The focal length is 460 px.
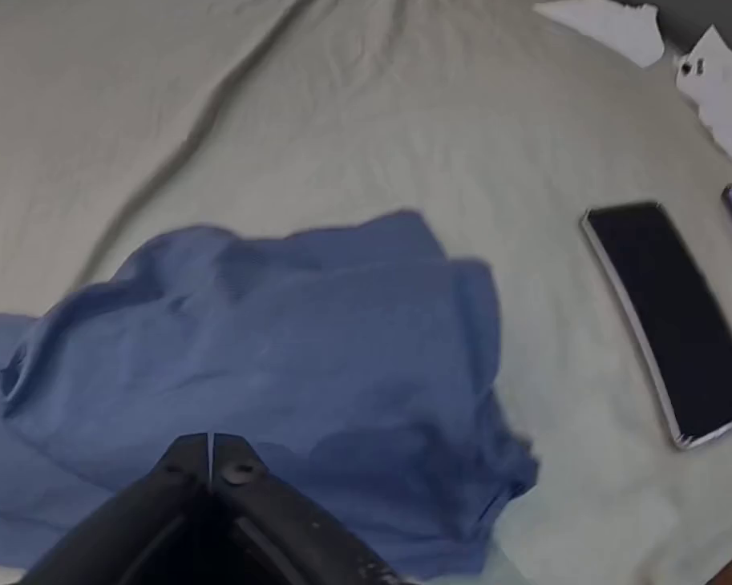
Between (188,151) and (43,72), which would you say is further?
(43,72)

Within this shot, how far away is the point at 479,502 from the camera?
179mm

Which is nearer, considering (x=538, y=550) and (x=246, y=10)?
(x=538, y=550)

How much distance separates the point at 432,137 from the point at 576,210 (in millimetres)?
115

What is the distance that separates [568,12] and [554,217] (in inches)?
15.55

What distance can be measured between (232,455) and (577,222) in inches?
10.51

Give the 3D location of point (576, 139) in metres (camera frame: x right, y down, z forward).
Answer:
(0.174, -0.112, 0.333)

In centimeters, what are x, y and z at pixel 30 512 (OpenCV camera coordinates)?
(-14.3, 10.9, 15.4)

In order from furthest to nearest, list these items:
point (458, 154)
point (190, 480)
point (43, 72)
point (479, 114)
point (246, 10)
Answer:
point (246, 10)
point (43, 72)
point (479, 114)
point (458, 154)
point (190, 480)

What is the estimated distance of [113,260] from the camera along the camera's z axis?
0.244 meters

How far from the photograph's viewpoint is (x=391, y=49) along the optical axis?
40.3 cm

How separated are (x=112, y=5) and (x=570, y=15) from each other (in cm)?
64.8

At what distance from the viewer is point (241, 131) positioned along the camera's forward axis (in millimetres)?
321

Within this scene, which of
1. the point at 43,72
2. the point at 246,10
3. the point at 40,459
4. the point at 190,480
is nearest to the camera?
the point at 190,480

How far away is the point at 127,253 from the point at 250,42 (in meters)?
0.286

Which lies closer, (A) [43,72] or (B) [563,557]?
(B) [563,557]

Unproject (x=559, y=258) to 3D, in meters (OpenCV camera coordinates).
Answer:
(0.118, -0.017, 0.266)

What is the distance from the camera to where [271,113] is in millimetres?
335

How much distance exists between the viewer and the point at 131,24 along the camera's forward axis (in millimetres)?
457

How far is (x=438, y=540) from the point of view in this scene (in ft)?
0.559

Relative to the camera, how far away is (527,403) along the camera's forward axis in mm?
216

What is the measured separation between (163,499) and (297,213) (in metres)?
0.220

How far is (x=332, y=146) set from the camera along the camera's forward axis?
12.28 inches
